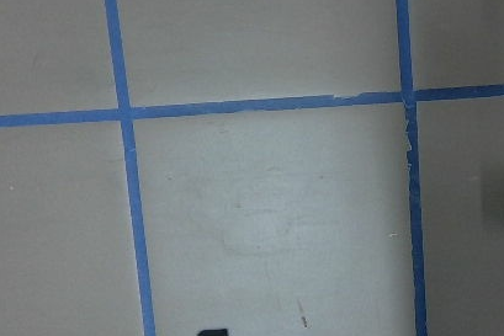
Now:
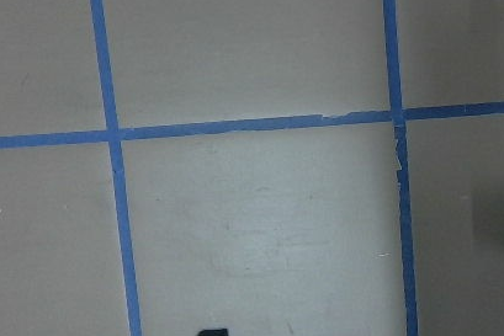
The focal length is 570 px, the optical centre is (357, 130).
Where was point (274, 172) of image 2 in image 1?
[285, 152]
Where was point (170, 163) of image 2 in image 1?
[182, 142]
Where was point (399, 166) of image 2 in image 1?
[409, 147]
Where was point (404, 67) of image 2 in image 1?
[416, 48]
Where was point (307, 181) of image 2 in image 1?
[318, 161]
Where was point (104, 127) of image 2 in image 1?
[115, 106]
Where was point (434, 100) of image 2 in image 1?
[445, 81]
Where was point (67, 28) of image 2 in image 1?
[78, 7]
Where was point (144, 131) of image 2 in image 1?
[156, 110]
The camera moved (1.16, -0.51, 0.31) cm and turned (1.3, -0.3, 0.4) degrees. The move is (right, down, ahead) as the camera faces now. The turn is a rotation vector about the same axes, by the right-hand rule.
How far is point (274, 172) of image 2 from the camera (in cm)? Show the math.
In image 1: (285, 152)
Lens distortion: small
Without the rotation = (285, 152) rotated by (-1.3, 0.3, -0.4) degrees = (288, 165)
Shift in x = 288 - 274 = 14 px
Pixels from centre = 288 - 357 = -69 px
Depth = (focal length * move right - pixels from centre * move ahead) / shift = (570 * 1.16 - (-69) * 0.31) / 14 = (661.2 - (-21.39)) / 14 = 682.59 / 14 = 48.8 cm
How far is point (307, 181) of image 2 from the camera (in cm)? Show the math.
In image 1: (318, 161)
Lens distortion: small
Without the rotation = (318, 161) rotated by (-1.3, 0.3, -0.4) degrees = (321, 174)
Shift in x = 321 - 307 = 14 px
Pixels from centre = 321 - 357 = -36 px
Depth = (focal length * move right - pixels from centre * move ahead) / shift = (570 * 1.16 - (-36) * 0.31) / 14 = (661.2 - (-11.16)) / 14 = 672.36 / 14 = 48.0 cm
